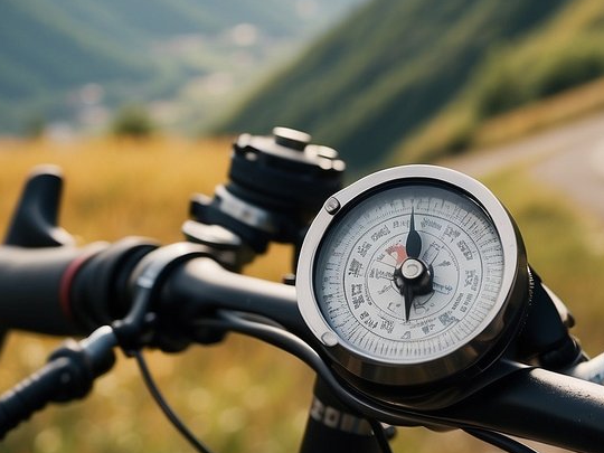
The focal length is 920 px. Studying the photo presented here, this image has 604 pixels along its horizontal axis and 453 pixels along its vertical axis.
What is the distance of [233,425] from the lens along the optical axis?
14.0 ft

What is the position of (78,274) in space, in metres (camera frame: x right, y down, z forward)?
(-0.35, 0.08, 1.52)

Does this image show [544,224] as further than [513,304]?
Yes

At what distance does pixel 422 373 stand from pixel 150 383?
0.53 metres

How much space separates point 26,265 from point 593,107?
30687 mm

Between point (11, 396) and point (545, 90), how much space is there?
1846 inches

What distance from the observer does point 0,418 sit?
4.24ft

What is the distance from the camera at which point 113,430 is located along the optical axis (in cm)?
421

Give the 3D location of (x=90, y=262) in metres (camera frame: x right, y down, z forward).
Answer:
(-0.33, 0.06, 1.52)

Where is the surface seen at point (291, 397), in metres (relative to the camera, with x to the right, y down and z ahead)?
(-0.05, 0.90, 4.87)

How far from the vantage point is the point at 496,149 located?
28.0m

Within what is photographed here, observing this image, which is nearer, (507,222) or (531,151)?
(507,222)

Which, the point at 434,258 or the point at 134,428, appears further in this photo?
the point at 134,428

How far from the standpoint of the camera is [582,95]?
33795 millimetres

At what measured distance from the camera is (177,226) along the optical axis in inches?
275

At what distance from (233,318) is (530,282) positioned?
44 cm

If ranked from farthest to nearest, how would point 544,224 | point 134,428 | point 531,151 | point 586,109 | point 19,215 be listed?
point 586,109
point 531,151
point 544,224
point 134,428
point 19,215

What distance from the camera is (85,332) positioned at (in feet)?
5.13

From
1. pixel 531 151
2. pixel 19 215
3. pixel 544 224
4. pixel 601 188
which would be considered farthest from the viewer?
pixel 531 151

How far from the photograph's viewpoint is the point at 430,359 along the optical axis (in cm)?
92

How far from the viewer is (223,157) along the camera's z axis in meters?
9.99

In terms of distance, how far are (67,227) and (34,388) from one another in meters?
5.68

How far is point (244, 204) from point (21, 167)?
7954 millimetres
